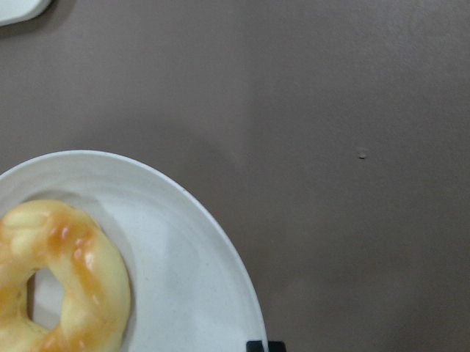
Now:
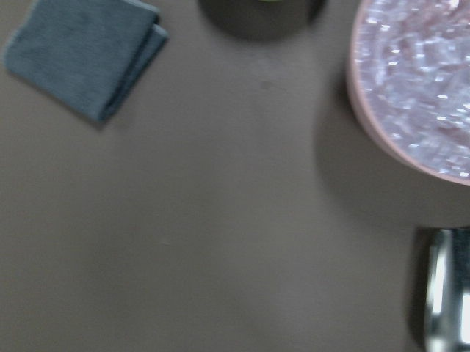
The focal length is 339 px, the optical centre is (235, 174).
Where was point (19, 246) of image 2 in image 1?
[84, 135]
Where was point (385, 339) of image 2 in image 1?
out of view
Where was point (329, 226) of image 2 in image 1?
out of view
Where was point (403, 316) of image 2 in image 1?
out of view
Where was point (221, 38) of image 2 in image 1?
out of view
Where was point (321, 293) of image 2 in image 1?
out of view
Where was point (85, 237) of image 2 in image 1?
[158, 126]
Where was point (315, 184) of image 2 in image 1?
out of view
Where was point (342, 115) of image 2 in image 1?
out of view
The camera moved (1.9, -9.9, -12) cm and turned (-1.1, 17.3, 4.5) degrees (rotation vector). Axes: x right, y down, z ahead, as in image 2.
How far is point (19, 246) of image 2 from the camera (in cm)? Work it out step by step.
Match in image 1: (84, 135)
Lens distortion: small
Corrected for the turn = (84, 135) rotated by (1.1, -17.3, -4.5) degrees = (-67, 138)
Shift in y = 138 - 246 = -108 px
Pixels from centre = 138 - 174 = -36 px
Depth = (focal length * move down - pixels from centre * move ahead) / shift = (339 * (-9.9) - (-36) * (-12)) / (-108) = (-3356.1 - 432) / (-108) = -3788.1 / (-108) = 35.1 cm
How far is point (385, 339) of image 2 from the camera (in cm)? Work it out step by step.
Match in image 1: out of view, so can't triangulate
Depth ≈ 32.7 cm
